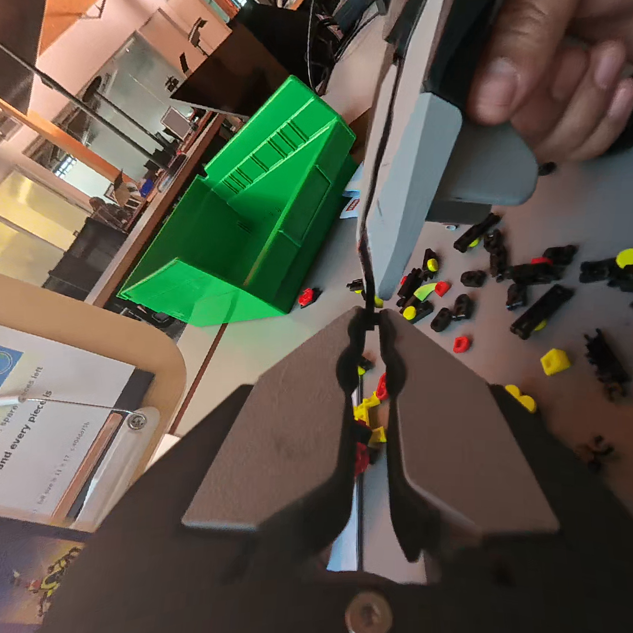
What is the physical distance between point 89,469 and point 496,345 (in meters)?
0.270

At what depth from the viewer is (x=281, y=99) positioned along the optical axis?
0.414 m

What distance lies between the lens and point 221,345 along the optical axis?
0.465 metres

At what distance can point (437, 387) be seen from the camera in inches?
3.51

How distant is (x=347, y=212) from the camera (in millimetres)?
377

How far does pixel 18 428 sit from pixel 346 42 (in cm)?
76.8

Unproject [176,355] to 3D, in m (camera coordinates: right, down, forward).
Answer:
(-0.107, 0.034, 0.327)

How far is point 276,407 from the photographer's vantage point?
0.089m

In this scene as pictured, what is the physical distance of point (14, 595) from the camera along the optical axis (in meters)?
0.184

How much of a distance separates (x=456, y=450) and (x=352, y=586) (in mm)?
34

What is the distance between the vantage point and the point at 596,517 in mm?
56

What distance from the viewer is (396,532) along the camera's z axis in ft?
0.508

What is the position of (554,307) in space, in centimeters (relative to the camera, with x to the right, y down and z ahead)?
(10.2, -0.3, 15.1)

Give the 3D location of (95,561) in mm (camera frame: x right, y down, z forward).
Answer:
(-33, 38, 62)

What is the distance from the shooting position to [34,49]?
204.91 inches
